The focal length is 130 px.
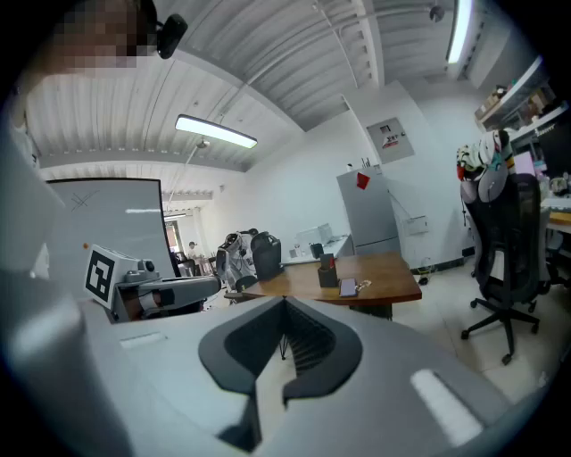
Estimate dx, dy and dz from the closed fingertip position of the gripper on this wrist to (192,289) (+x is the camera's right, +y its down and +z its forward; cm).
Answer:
(-11.3, 2.4, 3.6)

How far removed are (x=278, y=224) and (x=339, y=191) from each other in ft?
4.19

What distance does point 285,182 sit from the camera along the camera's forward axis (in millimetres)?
2439

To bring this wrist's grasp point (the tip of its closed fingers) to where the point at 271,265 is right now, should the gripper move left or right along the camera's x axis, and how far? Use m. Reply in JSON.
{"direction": "left", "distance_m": 0.130}

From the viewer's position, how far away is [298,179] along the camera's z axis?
2.29 meters

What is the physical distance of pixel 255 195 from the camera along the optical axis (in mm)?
2875

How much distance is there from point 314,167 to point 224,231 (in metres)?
2.99

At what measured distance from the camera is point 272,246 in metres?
1.24

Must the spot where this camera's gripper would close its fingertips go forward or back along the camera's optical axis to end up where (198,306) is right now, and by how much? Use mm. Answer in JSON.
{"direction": "forward", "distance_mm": 68}

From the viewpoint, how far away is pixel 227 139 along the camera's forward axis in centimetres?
156.4

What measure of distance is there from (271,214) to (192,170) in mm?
2007

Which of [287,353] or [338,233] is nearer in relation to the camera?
[287,353]

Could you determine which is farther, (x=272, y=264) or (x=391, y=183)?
(x=391, y=183)

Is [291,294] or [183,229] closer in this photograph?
[291,294]

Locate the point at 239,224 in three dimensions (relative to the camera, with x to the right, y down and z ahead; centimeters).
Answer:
(-118.3, -11.6, 328.5)

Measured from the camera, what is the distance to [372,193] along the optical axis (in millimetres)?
1300

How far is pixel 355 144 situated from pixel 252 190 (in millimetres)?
2194

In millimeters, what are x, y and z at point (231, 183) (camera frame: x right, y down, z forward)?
(-1443, -1199, 3294)

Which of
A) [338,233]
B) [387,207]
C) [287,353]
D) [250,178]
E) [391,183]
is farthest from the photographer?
[250,178]

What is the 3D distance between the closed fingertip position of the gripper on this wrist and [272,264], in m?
1.17

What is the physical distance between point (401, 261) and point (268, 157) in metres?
2.77

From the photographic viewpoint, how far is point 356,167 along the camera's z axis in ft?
5.80

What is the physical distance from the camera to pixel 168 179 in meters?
2.34

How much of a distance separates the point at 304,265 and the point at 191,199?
3836 millimetres

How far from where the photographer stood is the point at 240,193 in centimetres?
314.4

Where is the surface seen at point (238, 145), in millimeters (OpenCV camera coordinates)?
(-910, -1582, 2249)

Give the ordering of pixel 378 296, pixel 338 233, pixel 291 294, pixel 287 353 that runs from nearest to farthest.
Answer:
pixel 378 296, pixel 291 294, pixel 287 353, pixel 338 233
